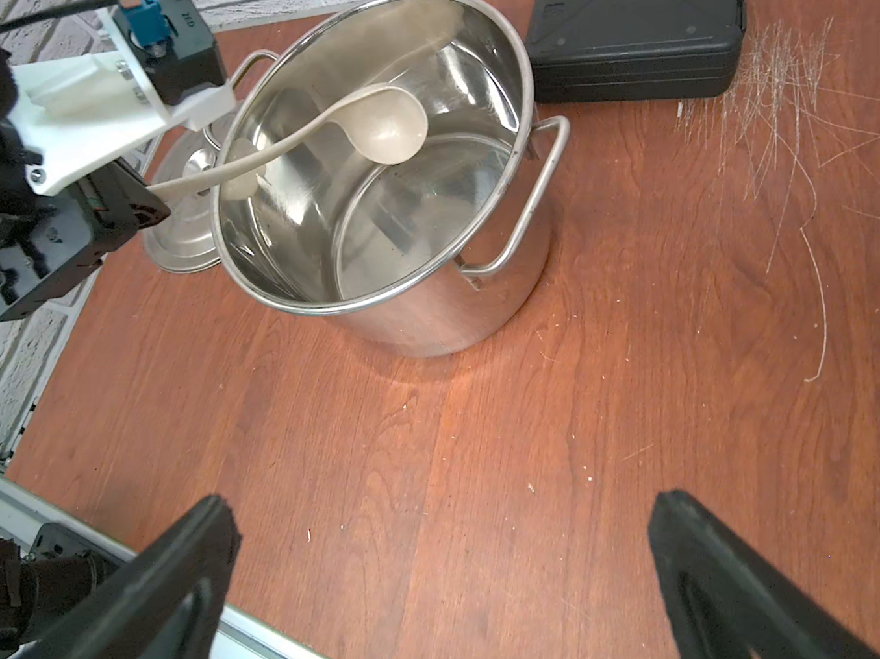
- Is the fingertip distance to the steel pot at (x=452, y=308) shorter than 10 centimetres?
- No.
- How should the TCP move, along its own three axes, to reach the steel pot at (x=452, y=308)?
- Right by 0.1 centimetres, down by 7.4 centimetres, forward by 20.8 centimetres.
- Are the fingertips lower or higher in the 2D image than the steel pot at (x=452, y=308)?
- Lower.
